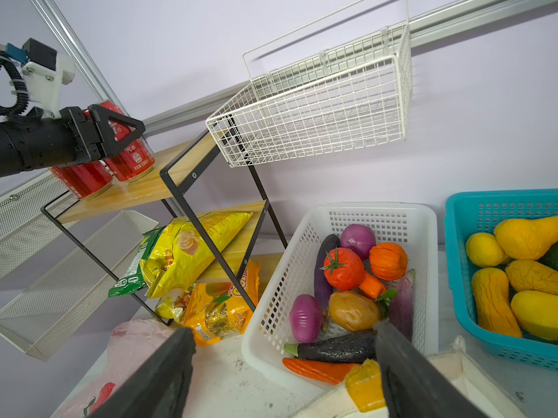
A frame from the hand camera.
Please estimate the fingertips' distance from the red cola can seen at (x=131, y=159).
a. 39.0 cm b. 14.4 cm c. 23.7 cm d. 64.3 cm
a. 39.0 cm

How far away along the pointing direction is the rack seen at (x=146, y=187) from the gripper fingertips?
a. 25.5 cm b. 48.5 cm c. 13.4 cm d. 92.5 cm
a. 25.5 cm

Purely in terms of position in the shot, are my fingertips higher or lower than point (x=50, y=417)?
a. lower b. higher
b. higher

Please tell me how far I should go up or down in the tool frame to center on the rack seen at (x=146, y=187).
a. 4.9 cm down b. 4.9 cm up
a. 4.9 cm down

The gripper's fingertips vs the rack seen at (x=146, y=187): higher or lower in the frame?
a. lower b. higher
a. lower

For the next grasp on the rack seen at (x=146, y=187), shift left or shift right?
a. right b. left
b. left

